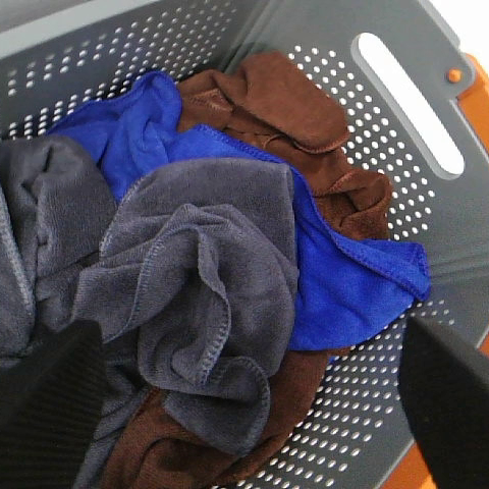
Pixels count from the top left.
If the blue towel at (335,276) stays put, which way does the charcoal-purple towel at (188,295) go to reach it, right or left? Answer: Right
When the charcoal-purple towel at (188,295) is moved to the brown towel at (279,107), does it go right or left in the photo? Answer: Right
In the picture, does the path from the blue towel at (335,276) to the brown towel at (279,107) go down or up? Answer: Up
To be placed on the charcoal-purple towel at (188,295), does the brown towel at (279,107) have to go down or up in the frame? Answer: Down
